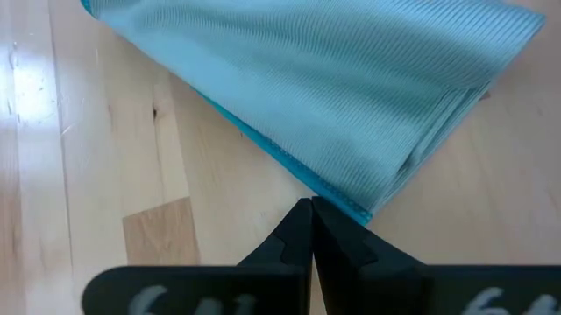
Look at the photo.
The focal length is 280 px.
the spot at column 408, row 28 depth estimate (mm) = 87
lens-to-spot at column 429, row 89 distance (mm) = 93
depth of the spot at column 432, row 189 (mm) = 101
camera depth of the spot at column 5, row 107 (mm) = 204
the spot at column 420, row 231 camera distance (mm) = 101
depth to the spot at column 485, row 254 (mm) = 93
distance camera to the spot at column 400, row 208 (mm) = 104
